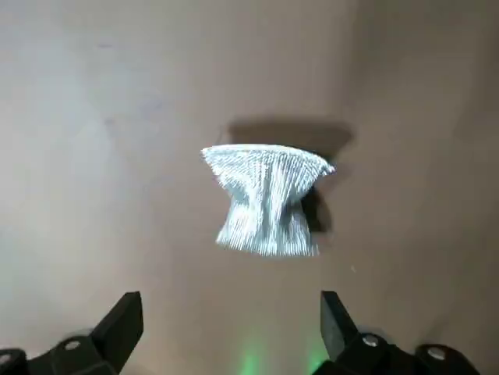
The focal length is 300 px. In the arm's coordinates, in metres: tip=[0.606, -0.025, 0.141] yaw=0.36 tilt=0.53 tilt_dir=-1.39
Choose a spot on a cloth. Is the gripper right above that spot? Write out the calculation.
Cloth: at (267, 199)
Where the gripper would land: (253, 178)
Error right in the image ≈ 0.012 m
Error up in the image ≈ -0.019 m
Image right, in the arm's axes = (cos(yaw), sin(yaw)) = (cos(0.36), sin(0.36)) = (0.936, 0.352)
Image up, in the arm's axes = (-sin(yaw), cos(yaw)) = (-0.352, 0.936)
Move = error right × image right + error up × image up = 0.012 × (0.936, 0.352) + (-0.019) × (-0.352, 0.936) = (0.018, -0.014) m
Target = tip + move = (0.606, -0.025) + (0.018, -0.014) = (0.624, -0.039) m
Distance to move = √(0.018² + (-0.014)²) = 0.023 m
Lined up (within 0.02 m)? 0.023 ≥ 0.02, so no
